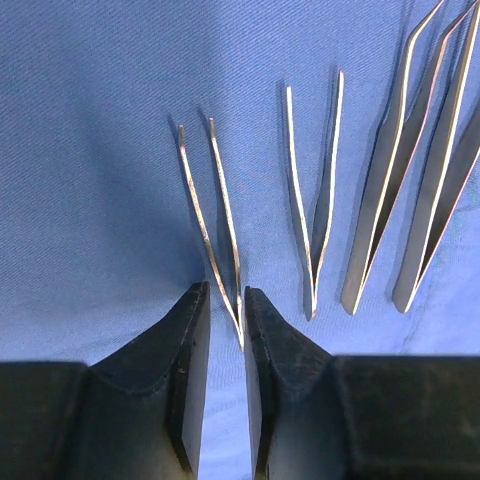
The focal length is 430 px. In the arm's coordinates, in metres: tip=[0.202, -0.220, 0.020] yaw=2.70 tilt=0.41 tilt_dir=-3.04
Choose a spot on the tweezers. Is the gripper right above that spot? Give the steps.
Tweezers: at (451, 162)
Where the gripper would land: (222, 291)
Offset right in the picture ≈ 0.084 m
Offset up in the picture ≈ 0.036 m
Picture right, in the arm's axes = (cos(yaw), sin(yaw)) = (cos(2.70), sin(2.70)) = (-0.904, 0.427)
Picture up, in the arm's axes = (-sin(yaw), cos(yaw)) = (-0.427, -0.904)
Move = offset right × picture right + offset up × picture up = 0.084 × (-0.904, 0.427) + 0.036 × (-0.427, -0.904) = (-0.091, 0.003) m
Target = tip + move = (0.202, -0.220) + (-0.091, 0.003) = (0.111, -0.217) m
Length of the move = √((-0.091)² + 0.003²) = 0.091 m
Lined up (within 0.02 m)? 0.091 ≥ 0.02, so no
